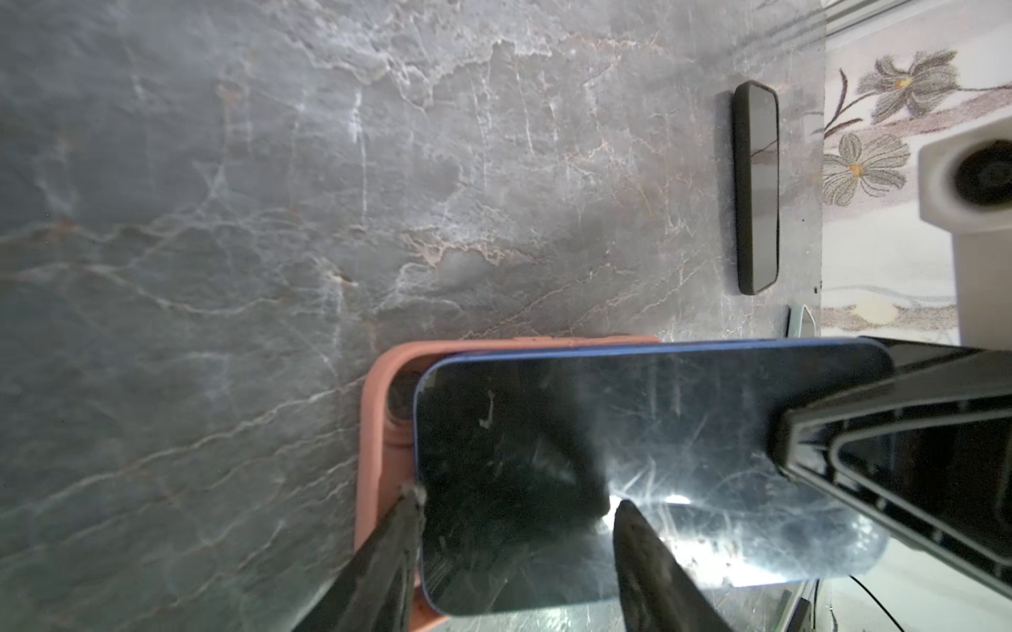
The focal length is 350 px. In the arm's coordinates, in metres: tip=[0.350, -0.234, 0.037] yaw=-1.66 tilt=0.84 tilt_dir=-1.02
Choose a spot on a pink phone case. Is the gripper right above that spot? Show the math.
Pink phone case: at (385, 440)
Going straight down, the gripper lands at: (510, 513)
Offset right in the picture ≈ -0.026 m
Offset up in the picture ≈ 0.019 m
Picture right, in the arm's axes = (cos(yaw), sin(yaw)) = (cos(-1.66), sin(-1.66)) = (-0.089, -0.996)
Picture up, in the arm's axes = (-sin(yaw), cos(yaw)) = (0.996, -0.089)
Move = offset right × picture right + offset up × picture up = -0.026 × (-0.089, -0.996) + 0.019 × (0.996, -0.089) = (0.021, 0.024) m
New position = tip + move = (0.350, -0.234) + (0.021, 0.024) = (0.371, -0.210) m
Distance to move = √(0.021² + 0.024²) = 0.032 m
Lined up (within 0.02 m)? 0.032 ≥ 0.02, so no
